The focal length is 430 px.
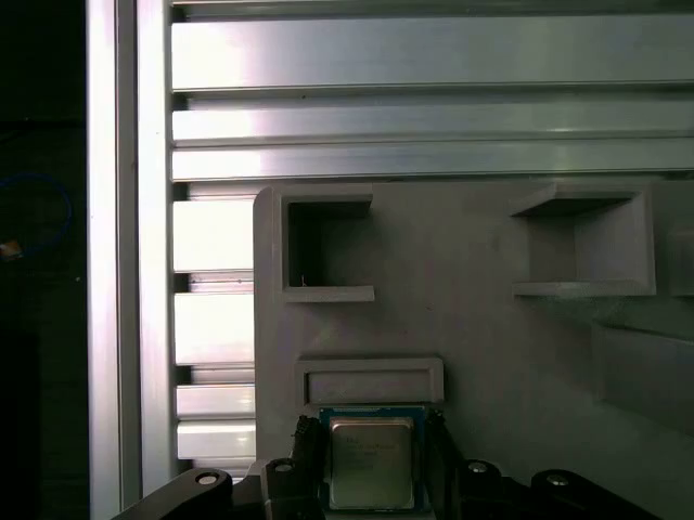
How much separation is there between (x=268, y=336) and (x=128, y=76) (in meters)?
0.132

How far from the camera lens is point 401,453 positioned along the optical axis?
0.142m

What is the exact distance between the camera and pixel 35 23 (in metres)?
1.044

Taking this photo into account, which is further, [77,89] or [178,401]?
[77,89]

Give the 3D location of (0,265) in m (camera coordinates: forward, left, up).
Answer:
(1.029, 0.842, -0.002)

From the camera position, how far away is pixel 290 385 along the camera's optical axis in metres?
0.177

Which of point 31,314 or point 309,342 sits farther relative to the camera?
point 31,314

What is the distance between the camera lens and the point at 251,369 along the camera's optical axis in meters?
0.186

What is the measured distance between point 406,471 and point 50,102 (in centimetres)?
125.9

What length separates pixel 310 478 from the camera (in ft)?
0.345

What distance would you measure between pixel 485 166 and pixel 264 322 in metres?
0.117

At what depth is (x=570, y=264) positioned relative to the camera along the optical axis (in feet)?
0.588

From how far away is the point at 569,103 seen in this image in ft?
0.624

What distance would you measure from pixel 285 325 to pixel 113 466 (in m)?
0.097

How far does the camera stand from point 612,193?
0.474 ft

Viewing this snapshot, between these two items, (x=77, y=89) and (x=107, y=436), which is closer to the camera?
(x=107, y=436)

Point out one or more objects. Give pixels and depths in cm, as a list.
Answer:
- cpu (372,466): 14.2 cm

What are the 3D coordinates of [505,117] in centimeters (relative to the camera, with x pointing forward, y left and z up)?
(19.0, -7.0, 6.6)
